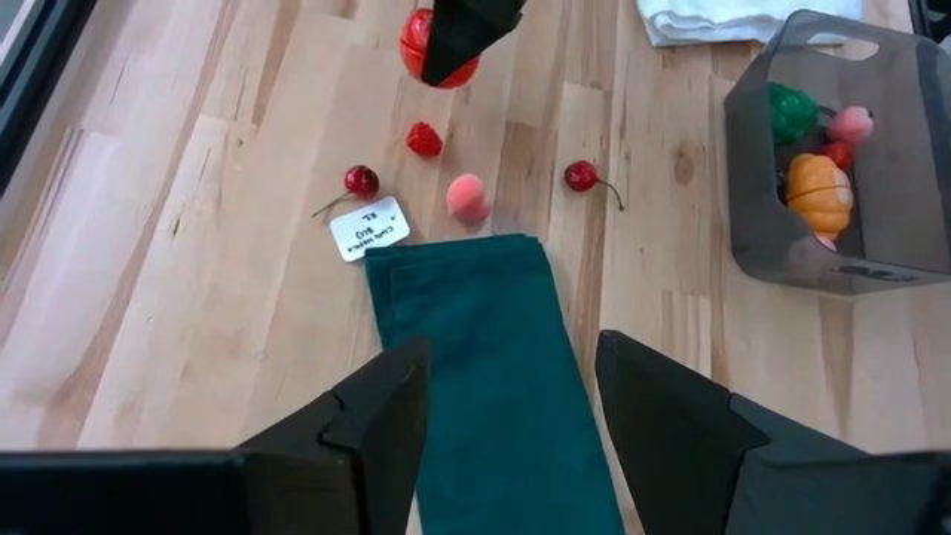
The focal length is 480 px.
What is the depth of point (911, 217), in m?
0.380
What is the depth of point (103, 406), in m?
0.285
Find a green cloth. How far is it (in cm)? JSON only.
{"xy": [513, 480], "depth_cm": 30.0}
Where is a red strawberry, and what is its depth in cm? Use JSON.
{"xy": [424, 141], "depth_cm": 35.0}
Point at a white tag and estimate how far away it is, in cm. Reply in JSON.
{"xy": [372, 228], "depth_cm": 34.0}
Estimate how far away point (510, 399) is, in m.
0.315
